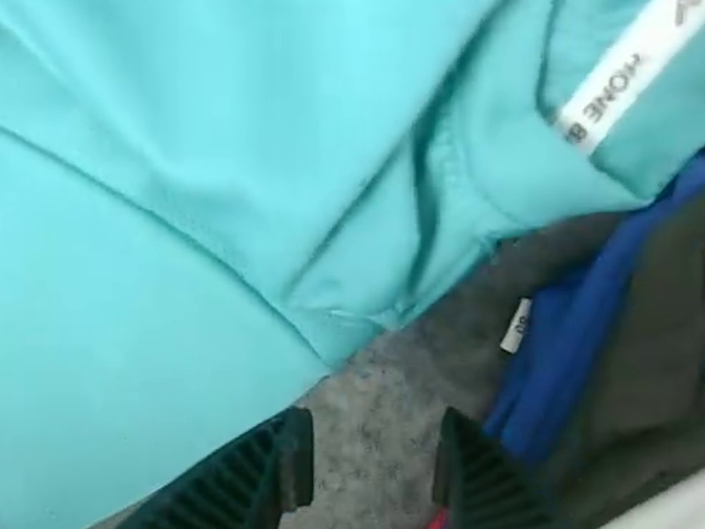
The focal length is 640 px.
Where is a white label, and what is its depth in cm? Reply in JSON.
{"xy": [516, 331], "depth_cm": 16.4}
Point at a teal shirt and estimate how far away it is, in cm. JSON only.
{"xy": [170, 194], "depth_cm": 14.7}
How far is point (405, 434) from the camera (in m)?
0.176
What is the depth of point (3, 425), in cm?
16.7
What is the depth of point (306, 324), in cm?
16.2
